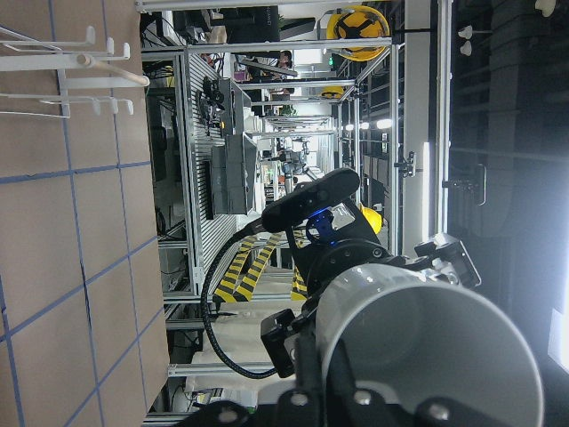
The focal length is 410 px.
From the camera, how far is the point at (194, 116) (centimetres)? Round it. 192 centimetres
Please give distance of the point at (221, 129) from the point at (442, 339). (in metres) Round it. 2.22 metres
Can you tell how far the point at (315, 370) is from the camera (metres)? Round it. 0.13 metres
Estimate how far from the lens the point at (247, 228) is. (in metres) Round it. 0.36 metres
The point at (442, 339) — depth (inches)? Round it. 8 inches
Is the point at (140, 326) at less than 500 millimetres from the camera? No
